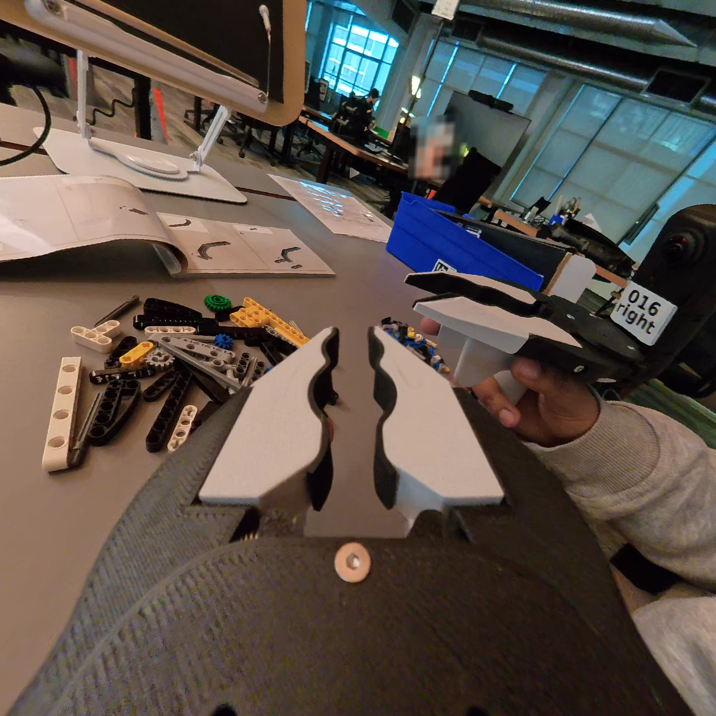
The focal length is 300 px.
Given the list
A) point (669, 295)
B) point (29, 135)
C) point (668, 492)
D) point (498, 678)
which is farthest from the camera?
point (29, 135)

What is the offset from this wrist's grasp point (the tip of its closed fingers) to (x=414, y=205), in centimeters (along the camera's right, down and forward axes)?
(9.6, -24.5, 35.9)

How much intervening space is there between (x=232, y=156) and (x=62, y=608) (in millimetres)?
4250

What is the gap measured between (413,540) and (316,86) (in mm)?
5998

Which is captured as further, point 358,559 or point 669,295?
point 669,295

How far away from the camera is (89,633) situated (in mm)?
45

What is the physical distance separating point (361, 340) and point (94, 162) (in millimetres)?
406

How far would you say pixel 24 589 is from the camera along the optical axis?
0.109 metres

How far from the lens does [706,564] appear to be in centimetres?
22.9

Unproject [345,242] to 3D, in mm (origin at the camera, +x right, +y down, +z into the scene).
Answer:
(-21, -204, 531)

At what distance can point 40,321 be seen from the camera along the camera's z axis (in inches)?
7.50

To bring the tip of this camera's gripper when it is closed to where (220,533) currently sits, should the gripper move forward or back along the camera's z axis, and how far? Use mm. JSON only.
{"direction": "back", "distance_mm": 95}

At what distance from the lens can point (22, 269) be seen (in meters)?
0.215

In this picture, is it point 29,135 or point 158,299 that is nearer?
point 158,299

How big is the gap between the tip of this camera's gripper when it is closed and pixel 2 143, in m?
0.497

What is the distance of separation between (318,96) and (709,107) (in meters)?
5.216

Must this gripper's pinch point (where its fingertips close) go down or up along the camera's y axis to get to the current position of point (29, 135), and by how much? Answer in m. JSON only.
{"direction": "up", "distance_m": 0.262}

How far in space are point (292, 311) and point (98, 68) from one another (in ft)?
18.133

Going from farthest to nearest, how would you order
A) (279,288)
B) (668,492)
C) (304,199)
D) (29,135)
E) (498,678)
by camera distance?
(304,199), (29,135), (279,288), (668,492), (498,678)

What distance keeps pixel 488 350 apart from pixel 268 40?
0.471m

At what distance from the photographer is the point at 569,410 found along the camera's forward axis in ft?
0.701

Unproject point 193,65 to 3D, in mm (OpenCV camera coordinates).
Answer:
(-177, -314, 323)

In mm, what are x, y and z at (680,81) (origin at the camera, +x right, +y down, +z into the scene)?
(4151, -3560, 3868)

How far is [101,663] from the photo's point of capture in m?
0.040

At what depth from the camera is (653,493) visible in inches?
8.75

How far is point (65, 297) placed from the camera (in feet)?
0.694
